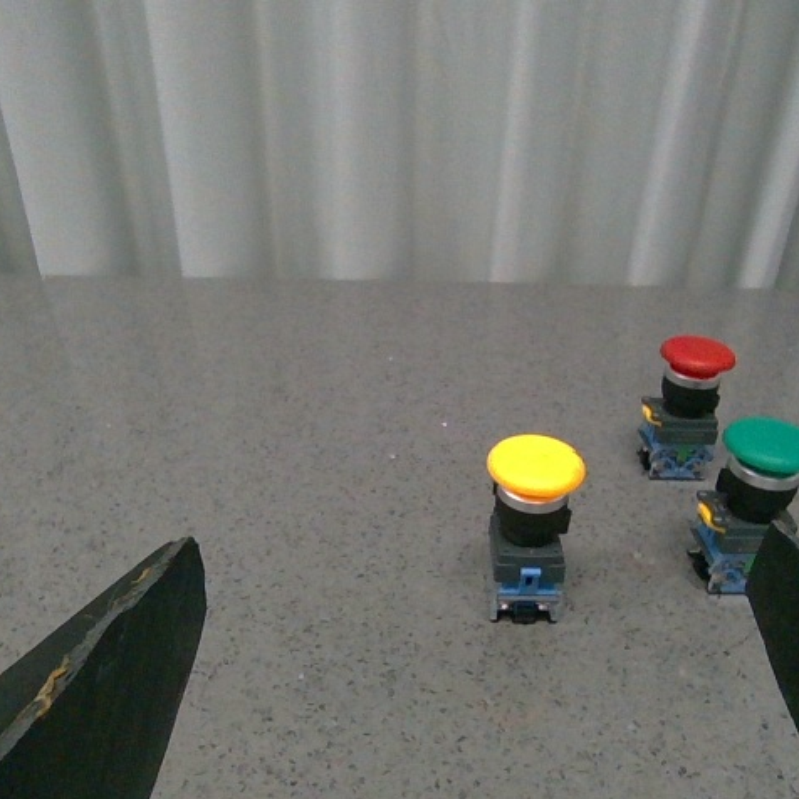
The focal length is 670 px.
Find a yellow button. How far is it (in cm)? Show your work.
Location: (534, 465)
Endpoints: (487, 467), (584, 467)
Size in the image = 584 − 487 = 97 px
Actual size ≈ 3.8 cm
Depth = focal length × actual size ÷ size in the image = 670 × 3.8 ÷ 97 = 26.2 cm
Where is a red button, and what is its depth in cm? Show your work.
Location: (695, 356)
Endpoints: (661, 348), (733, 366)
Size in the image = √((733 − 661)² + (366 − 348)²) = 74 px
Actual size ≈ 3.7 cm
Depth = focal length × actual size ÷ size in the image = 670 × 3.7 ÷ 74 = 33.5 cm
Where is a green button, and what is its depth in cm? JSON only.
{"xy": [769, 445], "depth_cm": 28.1}
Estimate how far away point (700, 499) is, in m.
0.304
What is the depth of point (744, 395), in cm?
47.6
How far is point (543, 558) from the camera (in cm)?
26.8
